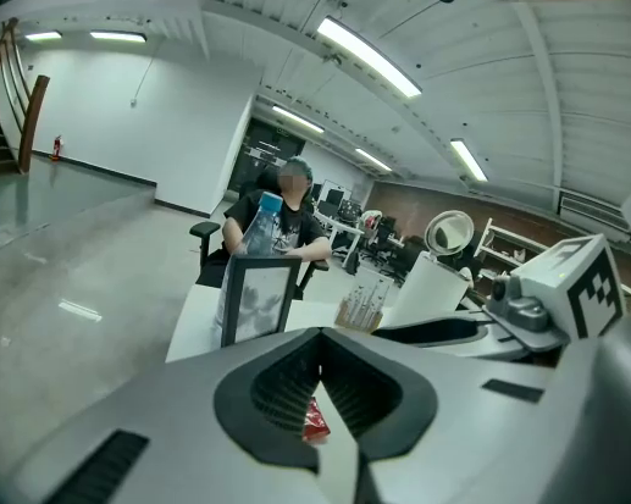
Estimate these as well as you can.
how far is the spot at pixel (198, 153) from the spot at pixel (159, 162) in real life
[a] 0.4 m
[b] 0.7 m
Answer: [b] 0.7 m
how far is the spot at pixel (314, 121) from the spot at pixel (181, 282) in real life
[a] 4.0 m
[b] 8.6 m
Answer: [a] 4.0 m
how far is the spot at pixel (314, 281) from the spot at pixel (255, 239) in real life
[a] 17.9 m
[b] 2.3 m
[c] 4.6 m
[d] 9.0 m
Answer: [b] 2.3 m
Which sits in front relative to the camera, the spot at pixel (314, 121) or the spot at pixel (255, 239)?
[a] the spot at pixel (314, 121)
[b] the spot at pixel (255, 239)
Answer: [b] the spot at pixel (255, 239)
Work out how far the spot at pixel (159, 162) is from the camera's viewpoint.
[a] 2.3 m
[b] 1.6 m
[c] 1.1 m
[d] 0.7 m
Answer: [a] 2.3 m
